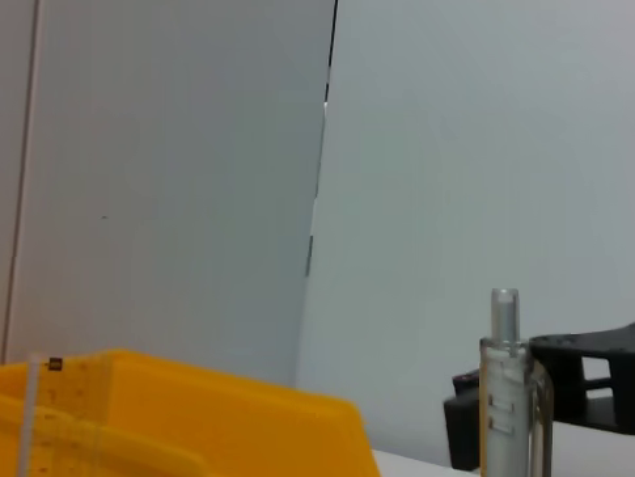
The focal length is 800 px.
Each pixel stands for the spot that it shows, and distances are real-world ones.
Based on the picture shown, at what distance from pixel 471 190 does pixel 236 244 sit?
0.792ft

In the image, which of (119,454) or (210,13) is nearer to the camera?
(119,454)

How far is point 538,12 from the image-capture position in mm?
765

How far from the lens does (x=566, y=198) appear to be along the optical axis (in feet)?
2.470

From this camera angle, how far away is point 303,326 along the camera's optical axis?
85.8 centimetres

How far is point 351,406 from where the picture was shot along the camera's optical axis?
45.4 cm

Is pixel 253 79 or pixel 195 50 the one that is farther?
pixel 253 79

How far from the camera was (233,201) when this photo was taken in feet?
2.330

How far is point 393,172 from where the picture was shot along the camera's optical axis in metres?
0.820

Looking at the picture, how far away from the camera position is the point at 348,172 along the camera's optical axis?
84.0 centimetres

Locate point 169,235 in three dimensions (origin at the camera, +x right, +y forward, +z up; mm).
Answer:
(-117, 630, 3)

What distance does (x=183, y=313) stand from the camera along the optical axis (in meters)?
0.661

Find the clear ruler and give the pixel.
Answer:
(62, 425)

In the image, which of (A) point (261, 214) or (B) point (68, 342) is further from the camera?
(A) point (261, 214)

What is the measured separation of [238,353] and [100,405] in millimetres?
237

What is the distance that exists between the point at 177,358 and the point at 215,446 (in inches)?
7.09

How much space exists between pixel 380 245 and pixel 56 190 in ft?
1.275

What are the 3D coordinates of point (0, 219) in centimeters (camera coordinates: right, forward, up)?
(-19.0, 48.0, 1.1)
